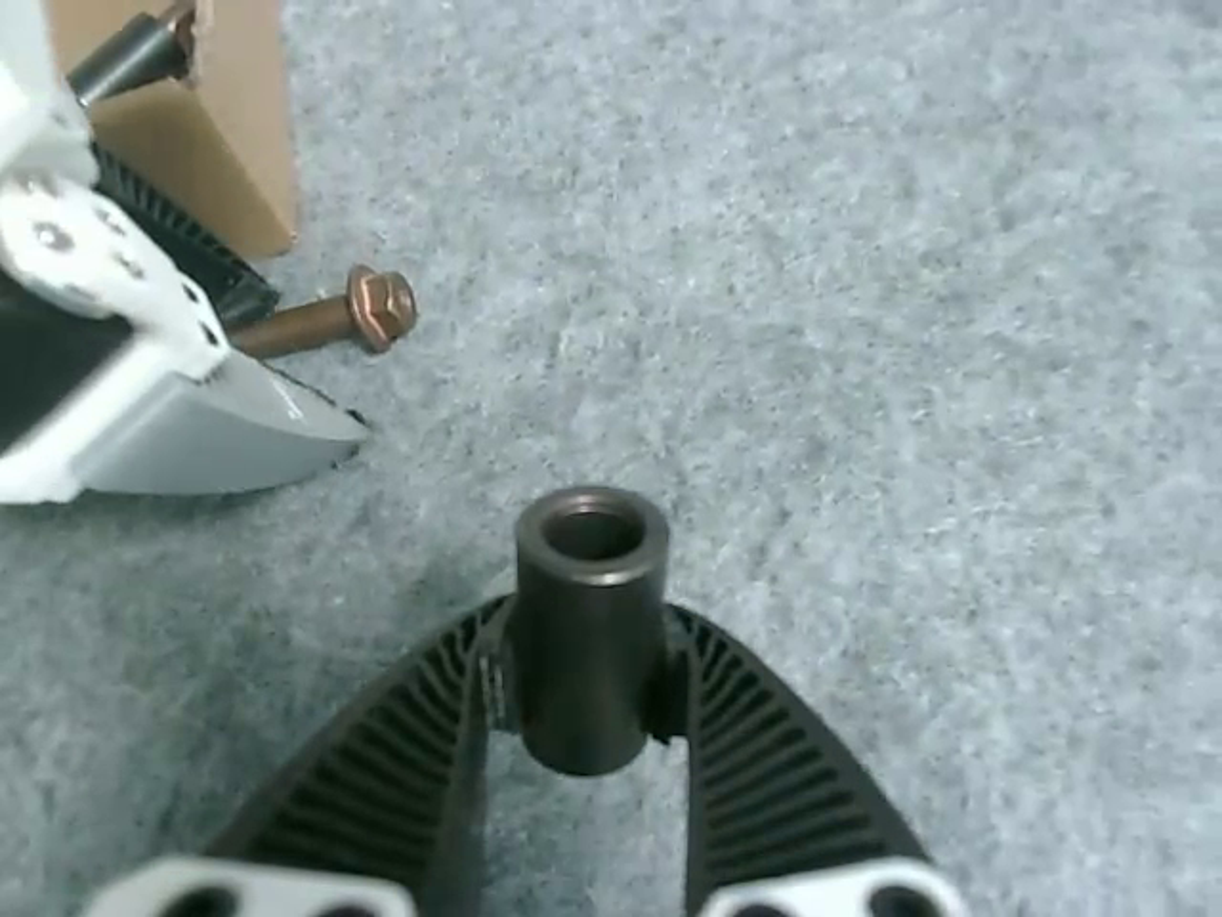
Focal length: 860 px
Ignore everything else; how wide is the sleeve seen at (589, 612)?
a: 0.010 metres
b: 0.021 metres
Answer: b
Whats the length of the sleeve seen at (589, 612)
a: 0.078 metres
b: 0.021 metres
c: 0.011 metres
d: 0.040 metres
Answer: d
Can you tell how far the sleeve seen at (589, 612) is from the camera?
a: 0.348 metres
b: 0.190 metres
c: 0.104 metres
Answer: c
